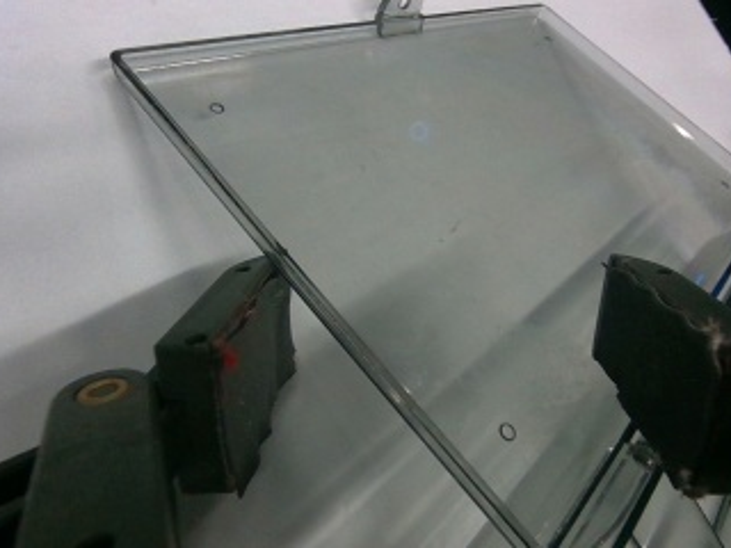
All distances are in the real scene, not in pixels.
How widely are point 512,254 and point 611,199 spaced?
70 millimetres

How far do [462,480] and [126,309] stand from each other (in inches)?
3.02

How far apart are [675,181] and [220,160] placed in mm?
211

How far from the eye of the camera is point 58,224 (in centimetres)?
9.5

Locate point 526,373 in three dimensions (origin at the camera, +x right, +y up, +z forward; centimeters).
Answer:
(4.3, -2.7, 13.1)

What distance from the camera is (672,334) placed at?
0.069m

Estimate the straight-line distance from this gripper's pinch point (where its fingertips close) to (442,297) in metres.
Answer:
0.013

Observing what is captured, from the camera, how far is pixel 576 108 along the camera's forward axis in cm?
20.0

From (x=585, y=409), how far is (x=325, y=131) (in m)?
0.104

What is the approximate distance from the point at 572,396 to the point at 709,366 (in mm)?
79

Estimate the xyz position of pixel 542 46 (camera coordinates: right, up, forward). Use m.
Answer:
(0.075, 0.096, 0.204)

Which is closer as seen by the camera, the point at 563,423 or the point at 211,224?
the point at 211,224

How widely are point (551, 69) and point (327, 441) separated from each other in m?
0.176

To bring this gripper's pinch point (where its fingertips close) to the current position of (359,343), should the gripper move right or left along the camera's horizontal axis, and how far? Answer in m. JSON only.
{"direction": "left", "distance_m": 0.019}

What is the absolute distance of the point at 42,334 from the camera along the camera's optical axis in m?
0.088

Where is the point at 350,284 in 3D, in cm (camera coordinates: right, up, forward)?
(-0.3, -0.2, 10.9)

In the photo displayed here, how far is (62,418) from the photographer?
6.0 cm

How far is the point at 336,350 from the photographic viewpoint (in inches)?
4.12

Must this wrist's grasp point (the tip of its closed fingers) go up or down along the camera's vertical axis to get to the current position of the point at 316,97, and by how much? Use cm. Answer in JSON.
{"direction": "up", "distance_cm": 5.3}

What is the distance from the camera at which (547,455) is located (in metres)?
0.122

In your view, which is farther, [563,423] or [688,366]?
[563,423]

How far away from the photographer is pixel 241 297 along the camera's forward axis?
0.249ft

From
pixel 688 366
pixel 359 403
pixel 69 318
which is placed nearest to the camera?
pixel 688 366

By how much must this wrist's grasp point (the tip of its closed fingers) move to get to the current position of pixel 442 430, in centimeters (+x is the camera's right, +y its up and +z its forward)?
(-0.1, -2.7, -0.4)

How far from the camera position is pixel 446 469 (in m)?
0.105

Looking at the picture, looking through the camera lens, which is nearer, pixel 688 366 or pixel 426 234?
pixel 688 366

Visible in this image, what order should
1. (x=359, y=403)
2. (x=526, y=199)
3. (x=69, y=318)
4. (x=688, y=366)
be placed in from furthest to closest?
(x=526, y=199)
(x=359, y=403)
(x=69, y=318)
(x=688, y=366)
